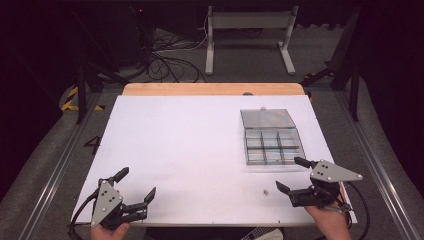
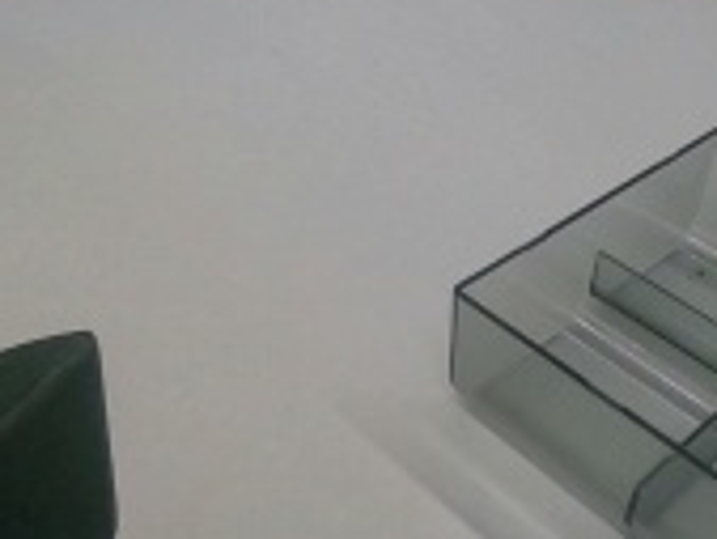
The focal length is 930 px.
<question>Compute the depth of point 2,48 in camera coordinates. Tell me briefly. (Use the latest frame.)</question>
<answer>Looks like 0.41 metres.</answer>
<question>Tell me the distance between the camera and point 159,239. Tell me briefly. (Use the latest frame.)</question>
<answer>Depth: 0.31 metres.</answer>
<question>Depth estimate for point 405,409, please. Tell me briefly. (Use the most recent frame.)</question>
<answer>0.25 metres, roughly.</answer>
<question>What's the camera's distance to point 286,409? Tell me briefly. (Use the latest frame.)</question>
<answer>0.25 metres from the camera.</answer>
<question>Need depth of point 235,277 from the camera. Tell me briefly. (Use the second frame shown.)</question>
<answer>Around 0.29 metres.</answer>
